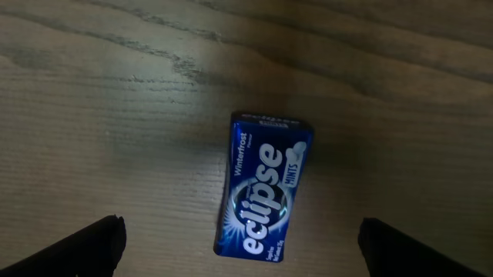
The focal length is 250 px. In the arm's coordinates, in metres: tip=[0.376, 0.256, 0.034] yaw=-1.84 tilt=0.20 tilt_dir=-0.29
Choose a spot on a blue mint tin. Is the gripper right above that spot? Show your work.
Blue mint tin: pixel (263, 187)
Going straight down, the gripper lands at: (246, 193)
Gap right in the image ≈ 0.008 m
Gap up in the image ≈ 0.002 m
Image right, in the arm's axes = (cos(yaw), sin(yaw)) = (cos(-1.84), sin(-1.84)) = (-0.266, -0.964)
Image up, in the arm's axes = (-sin(yaw), cos(yaw)) = (0.964, -0.266)
Move = gap right × image right + gap up × image up = 0.008 × (-0.266, -0.964) + 0.002 × (0.964, -0.266) = (0.000, -0.008) m
Goal = tip + move = (0.376, 0.256) + (0.000, -0.008) = (0.376, 0.248) m
Length of the move = √(0.000² + (-0.008)²) = 0.008 m
Lined up (within 0.02 m)? 0.008 < 0.02, so yes
